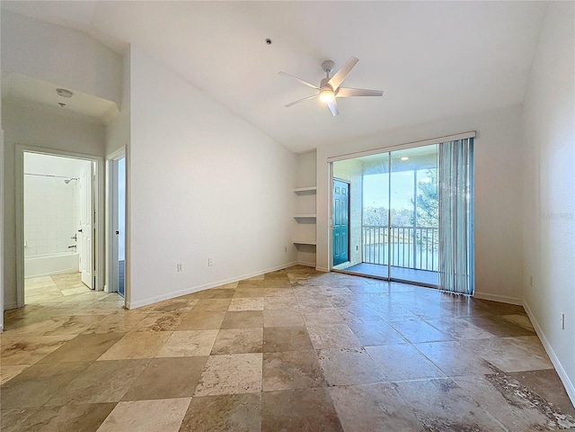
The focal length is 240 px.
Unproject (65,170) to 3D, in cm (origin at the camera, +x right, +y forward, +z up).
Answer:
(-488, 516, 100)

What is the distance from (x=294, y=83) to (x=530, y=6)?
7.66 ft

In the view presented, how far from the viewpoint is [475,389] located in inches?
62.4

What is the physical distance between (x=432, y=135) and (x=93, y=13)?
15.3ft

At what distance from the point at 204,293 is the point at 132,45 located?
344 cm

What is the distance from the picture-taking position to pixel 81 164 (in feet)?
15.0

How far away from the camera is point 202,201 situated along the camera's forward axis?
3.76 meters

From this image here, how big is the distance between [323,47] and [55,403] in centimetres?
376

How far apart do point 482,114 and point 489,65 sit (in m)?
0.90

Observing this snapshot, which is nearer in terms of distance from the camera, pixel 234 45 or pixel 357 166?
pixel 234 45

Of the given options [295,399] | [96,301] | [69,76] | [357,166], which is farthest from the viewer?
[357,166]

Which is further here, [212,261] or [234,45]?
[212,261]

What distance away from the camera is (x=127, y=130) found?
3035mm

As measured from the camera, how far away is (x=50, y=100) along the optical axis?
3.03 m

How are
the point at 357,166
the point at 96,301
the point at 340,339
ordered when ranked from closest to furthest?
the point at 340,339 → the point at 96,301 → the point at 357,166

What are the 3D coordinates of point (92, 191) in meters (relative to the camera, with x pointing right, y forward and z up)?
(-3.18, 3.83, 0.40)

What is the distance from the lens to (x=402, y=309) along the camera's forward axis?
298 centimetres

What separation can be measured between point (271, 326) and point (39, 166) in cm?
600

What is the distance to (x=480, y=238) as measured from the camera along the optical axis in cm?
334

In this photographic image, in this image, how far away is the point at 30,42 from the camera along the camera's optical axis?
254 centimetres

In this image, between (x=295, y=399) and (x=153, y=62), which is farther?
(x=153, y=62)

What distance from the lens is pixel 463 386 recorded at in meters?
1.61

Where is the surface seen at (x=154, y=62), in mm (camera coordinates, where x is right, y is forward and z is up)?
(-1798, 3172, 2064)
